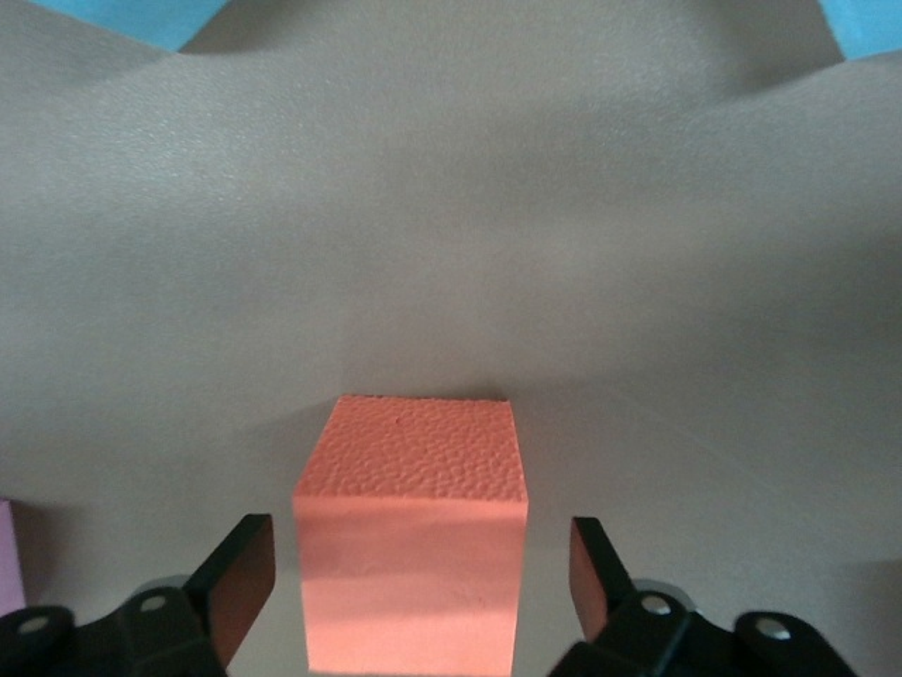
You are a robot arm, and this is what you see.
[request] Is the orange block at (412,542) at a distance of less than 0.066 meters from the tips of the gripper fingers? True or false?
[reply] True
